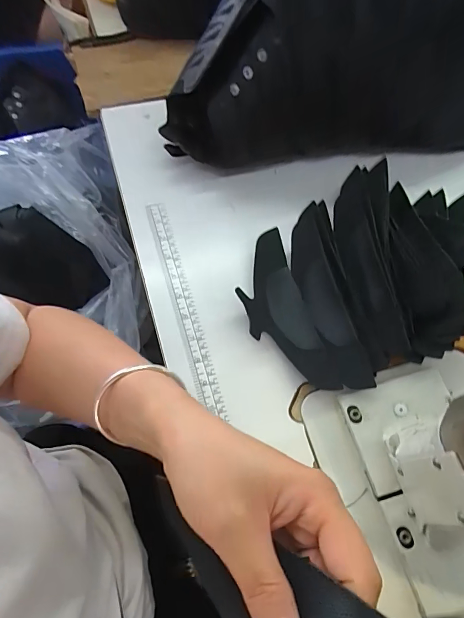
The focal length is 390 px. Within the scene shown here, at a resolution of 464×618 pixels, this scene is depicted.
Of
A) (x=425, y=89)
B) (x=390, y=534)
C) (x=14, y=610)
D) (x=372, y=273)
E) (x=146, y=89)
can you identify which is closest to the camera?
(x=14, y=610)

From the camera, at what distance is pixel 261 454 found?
0.611 feet

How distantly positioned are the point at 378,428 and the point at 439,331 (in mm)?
105

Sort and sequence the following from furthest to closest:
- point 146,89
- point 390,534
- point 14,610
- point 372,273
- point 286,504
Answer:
point 146,89 → point 372,273 → point 390,534 → point 14,610 → point 286,504

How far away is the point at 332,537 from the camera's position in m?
0.153

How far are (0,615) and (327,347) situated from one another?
12.47 inches

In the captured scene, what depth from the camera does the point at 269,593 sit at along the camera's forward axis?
147mm

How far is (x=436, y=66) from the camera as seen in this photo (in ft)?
1.495

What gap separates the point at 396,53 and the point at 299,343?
1.024ft

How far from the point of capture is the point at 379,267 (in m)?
0.401

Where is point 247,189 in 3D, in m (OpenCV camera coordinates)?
(0.020, -0.134, 0.490)

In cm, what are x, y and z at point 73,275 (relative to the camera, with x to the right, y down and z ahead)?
(-20.2, -3.7, 52.7)

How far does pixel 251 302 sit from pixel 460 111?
0.357 metres

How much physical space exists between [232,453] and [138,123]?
491 millimetres

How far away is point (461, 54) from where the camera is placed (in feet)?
1.481

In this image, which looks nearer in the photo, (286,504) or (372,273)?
(286,504)

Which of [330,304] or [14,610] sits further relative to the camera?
[330,304]

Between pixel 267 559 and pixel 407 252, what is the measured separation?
0.339 m

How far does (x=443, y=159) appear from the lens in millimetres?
539

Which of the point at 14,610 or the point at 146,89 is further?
the point at 146,89

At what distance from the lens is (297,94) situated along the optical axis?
449 mm

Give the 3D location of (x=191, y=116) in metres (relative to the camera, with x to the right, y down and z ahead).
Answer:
(-0.041, -0.198, 0.460)

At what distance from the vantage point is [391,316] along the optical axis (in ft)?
1.215
